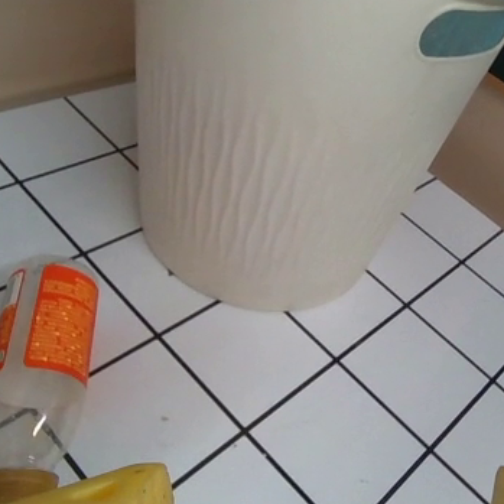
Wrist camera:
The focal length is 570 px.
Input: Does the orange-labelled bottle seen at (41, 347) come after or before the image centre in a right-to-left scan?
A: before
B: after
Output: B
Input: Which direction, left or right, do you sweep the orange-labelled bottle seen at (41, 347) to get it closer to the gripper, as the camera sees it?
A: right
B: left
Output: A
